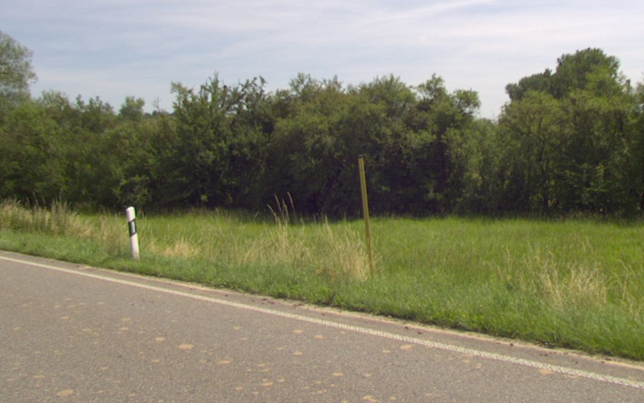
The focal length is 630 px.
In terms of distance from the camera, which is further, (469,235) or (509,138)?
(509,138)

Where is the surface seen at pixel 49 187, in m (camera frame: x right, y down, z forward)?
(-15.43, -0.80, 36.66)

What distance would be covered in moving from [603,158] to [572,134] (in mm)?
1496

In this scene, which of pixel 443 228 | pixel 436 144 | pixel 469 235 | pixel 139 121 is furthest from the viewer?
pixel 139 121

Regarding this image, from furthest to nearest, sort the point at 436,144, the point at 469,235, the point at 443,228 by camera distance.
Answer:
the point at 436,144 > the point at 443,228 > the point at 469,235

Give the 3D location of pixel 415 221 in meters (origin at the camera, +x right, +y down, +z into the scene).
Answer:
(3.92, 0.79, 26.27)

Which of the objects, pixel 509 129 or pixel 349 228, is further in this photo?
pixel 509 129

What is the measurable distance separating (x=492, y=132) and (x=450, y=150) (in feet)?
7.97

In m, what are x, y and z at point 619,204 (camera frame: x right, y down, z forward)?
(11.00, 0.12, 22.90)

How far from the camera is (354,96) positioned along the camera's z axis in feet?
103

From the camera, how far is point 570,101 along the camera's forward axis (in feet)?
85.0

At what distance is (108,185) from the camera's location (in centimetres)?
3426

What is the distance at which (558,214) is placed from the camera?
2411 centimetres

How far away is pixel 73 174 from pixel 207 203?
11323 mm

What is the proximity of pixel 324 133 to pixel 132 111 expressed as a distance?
15.3 meters

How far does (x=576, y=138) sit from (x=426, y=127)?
6.39 m

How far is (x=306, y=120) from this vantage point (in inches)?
1029

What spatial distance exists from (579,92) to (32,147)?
30.7 meters

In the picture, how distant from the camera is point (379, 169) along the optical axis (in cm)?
2789

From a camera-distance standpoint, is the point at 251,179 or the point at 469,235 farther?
the point at 251,179

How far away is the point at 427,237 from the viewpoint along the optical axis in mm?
19844

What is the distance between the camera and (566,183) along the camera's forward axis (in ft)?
79.6

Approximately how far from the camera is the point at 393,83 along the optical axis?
27.4 meters
